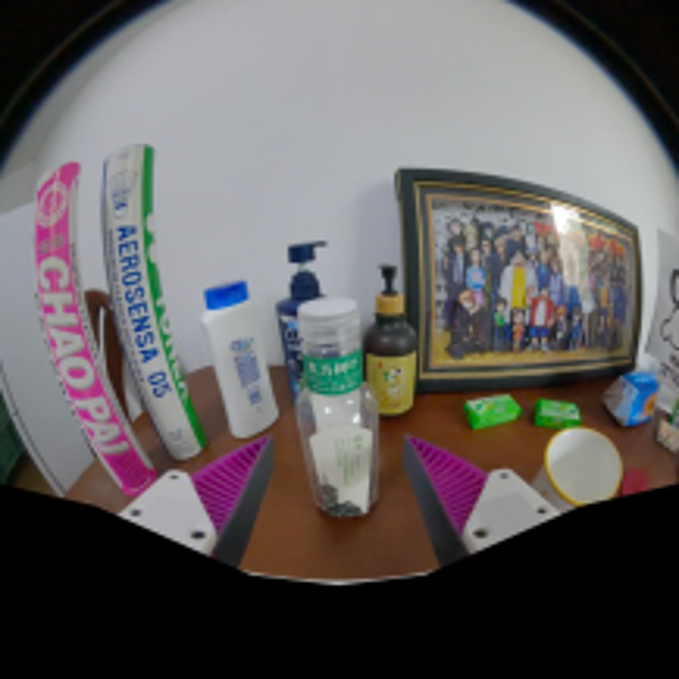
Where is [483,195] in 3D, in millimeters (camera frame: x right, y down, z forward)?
(221, -220, 333)

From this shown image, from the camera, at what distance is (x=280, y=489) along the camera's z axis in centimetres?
26.1

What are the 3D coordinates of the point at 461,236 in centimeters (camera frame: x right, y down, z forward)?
(18.4, -15.5, 36.2)

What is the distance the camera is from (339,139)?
1.227ft

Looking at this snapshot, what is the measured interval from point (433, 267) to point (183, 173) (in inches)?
20.48

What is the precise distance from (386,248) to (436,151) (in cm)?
20.3

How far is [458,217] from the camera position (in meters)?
0.359

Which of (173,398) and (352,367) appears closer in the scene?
(352,367)

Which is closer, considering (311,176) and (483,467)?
(483,467)

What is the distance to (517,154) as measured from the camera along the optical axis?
0.329 metres

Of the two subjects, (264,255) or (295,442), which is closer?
(295,442)

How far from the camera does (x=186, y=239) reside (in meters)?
0.465

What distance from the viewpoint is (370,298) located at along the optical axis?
466 mm

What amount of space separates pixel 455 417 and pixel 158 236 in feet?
2.171

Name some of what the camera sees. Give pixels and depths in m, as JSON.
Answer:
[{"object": "table", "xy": [449, 436], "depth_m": 0.320}, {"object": "bottle", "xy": [239, 355], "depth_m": 0.305}, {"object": "jar", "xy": [336, 433], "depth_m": 0.177}]

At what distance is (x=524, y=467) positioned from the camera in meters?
0.241

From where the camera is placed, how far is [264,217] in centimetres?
43.7

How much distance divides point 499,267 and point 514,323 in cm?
9.3
